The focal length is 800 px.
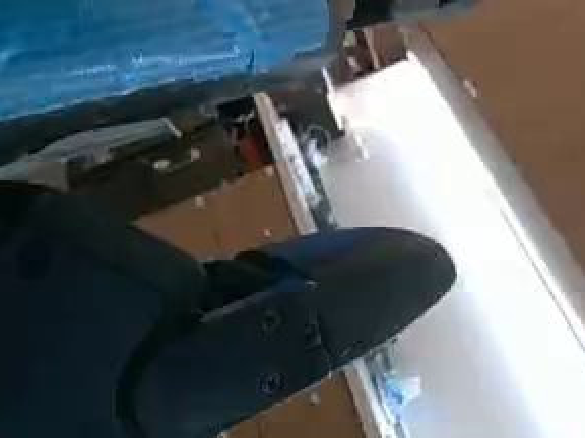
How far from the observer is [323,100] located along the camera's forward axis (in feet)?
11.517

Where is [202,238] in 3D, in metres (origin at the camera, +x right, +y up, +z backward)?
(-0.301, -0.066, -2.736)

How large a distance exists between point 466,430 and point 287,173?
1.122 m

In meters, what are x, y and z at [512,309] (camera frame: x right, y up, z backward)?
(0.665, -0.273, -2.357)

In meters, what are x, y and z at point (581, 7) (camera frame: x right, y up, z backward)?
(1.080, 0.791, -2.904)

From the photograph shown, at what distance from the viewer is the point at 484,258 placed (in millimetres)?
2542

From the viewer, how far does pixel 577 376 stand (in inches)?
82.92

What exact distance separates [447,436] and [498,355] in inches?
11.30

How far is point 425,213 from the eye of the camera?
2821 millimetres

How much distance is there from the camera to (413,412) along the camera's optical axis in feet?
7.422

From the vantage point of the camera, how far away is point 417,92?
11.069 ft

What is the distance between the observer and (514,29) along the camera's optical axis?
9.731ft

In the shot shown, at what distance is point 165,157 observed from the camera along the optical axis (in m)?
3.193

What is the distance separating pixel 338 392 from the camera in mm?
2175
